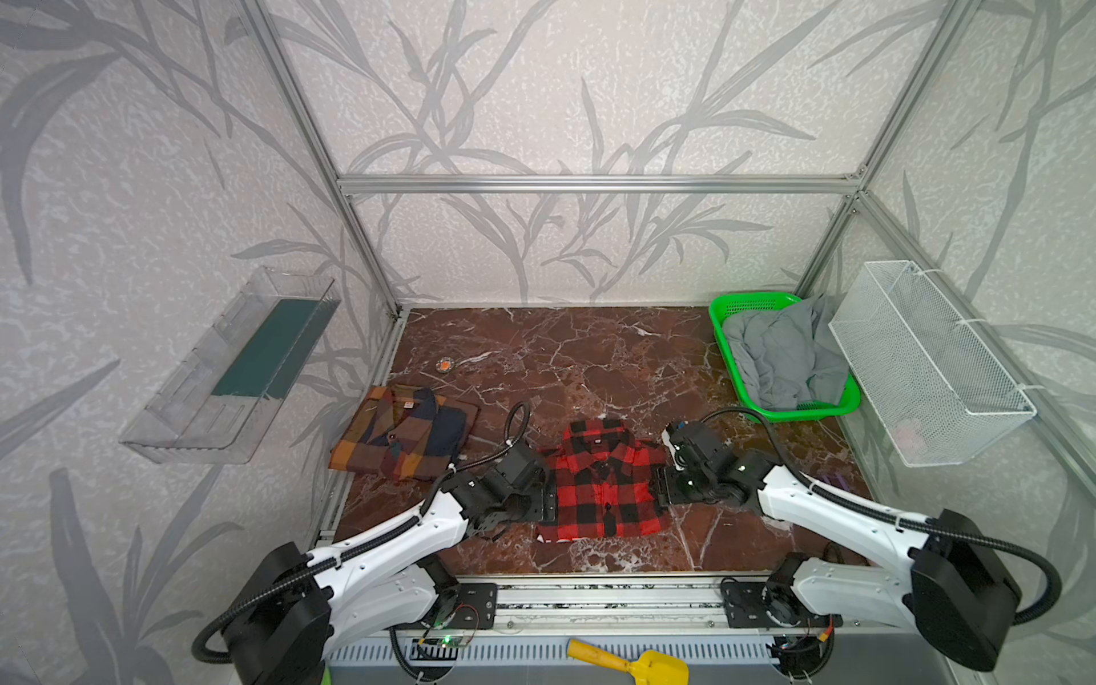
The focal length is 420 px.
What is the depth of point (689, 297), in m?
1.283
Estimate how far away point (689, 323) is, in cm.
121.8
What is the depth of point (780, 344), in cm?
110.5
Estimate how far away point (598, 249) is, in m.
1.146
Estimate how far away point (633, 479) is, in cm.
87.1
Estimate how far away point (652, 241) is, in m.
1.129
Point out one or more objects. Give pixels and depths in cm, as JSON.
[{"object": "folded brown plaid shirt", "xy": [393, 408], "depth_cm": 96.9}, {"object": "small orange round object", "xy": [443, 365], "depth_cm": 110.2}, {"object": "grey long sleeve shirt", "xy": [790, 356], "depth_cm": 109.7}]
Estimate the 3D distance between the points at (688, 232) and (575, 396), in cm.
52.0
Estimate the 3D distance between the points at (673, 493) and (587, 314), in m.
0.622
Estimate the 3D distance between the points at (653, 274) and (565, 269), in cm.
25.2
